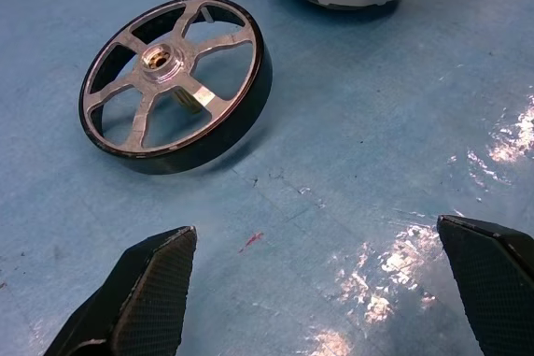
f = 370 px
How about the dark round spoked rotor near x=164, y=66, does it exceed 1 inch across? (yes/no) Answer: Yes
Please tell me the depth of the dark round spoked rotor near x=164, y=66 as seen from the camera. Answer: 13.5 centimeters
